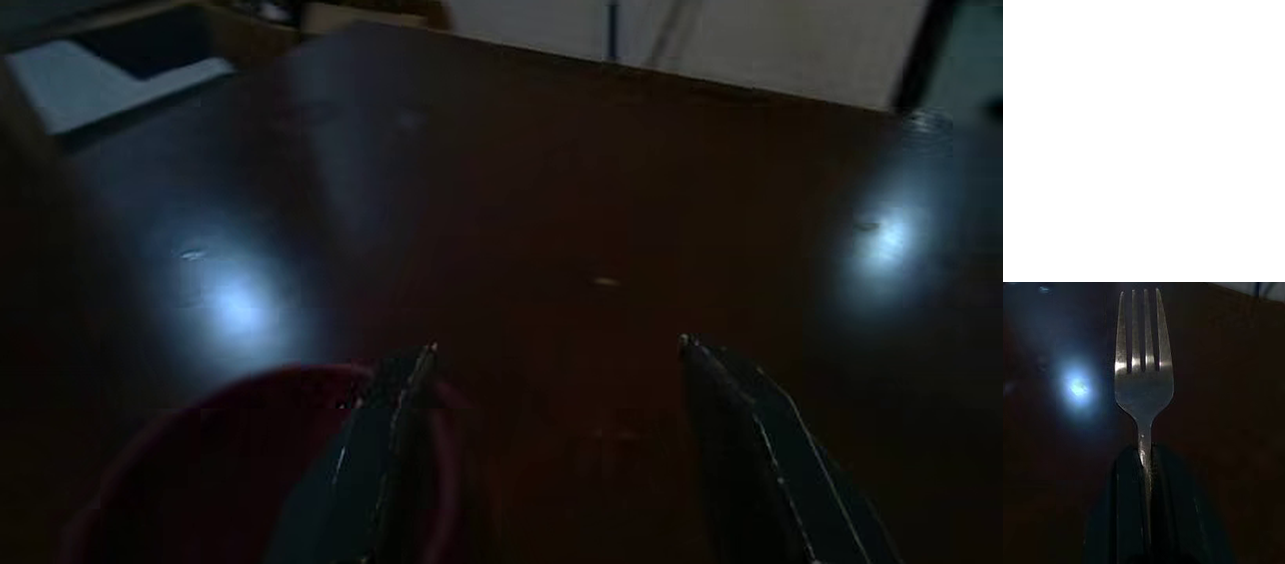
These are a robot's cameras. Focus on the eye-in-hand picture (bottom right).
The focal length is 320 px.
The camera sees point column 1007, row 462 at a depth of 0.25 m.
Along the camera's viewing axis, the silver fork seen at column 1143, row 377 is 0.13 m out.
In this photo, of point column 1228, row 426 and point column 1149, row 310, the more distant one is point column 1228, row 426.
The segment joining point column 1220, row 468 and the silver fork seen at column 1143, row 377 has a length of 0.13 m.
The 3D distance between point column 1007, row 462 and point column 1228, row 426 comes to 0.18 m.
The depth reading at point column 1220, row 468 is 0.24 m.
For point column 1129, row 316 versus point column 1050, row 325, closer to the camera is point column 1129, row 316.
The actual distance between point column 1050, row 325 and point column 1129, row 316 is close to 0.31 m.
